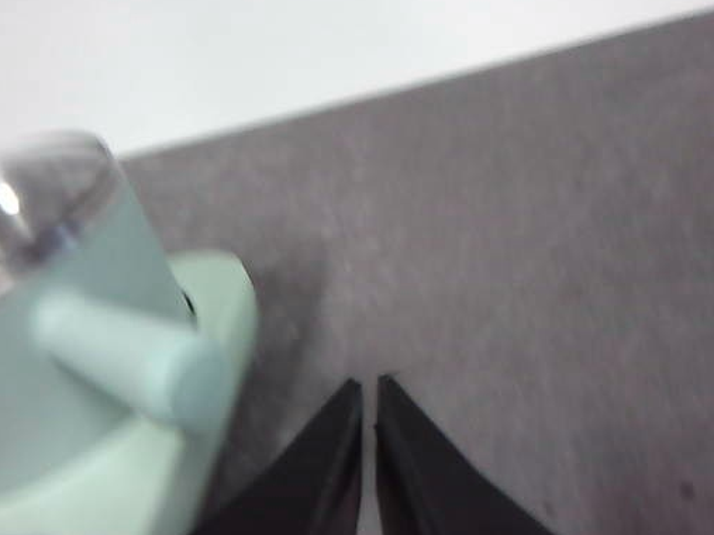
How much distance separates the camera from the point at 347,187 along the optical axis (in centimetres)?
54.8

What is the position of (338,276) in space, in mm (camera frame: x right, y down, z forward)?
(-13, 6, 438)

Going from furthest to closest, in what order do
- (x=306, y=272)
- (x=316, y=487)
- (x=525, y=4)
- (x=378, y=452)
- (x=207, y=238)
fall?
1. (x=525, y=4)
2. (x=207, y=238)
3. (x=306, y=272)
4. (x=378, y=452)
5. (x=316, y=487)

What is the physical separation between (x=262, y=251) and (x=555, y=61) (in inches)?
14.96

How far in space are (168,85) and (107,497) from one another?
58.5 cm

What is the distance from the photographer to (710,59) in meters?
0.552

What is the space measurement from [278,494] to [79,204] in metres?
0.218

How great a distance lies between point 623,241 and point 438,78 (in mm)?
385

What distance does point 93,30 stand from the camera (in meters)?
0.711

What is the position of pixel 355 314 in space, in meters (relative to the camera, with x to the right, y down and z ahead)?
(-0.001, 0.029, 0.397)

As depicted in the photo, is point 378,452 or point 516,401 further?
point 516,401

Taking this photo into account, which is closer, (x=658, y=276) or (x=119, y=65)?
(x=658, y=276)

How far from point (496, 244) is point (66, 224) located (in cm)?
26.2

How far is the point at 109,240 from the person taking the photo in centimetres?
27.5

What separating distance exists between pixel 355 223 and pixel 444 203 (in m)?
0.070

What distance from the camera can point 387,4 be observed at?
2.190 feet

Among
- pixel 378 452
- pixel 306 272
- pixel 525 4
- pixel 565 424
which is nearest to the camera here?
pixel 378 452

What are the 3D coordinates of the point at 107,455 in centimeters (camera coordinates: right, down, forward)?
(-10.4, 7.9, 27.2)

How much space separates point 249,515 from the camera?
0.077m

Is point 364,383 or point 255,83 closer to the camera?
point 364,383

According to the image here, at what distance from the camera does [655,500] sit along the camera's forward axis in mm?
249

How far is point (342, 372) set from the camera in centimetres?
35.7

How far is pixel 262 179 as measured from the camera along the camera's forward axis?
614 millimetres
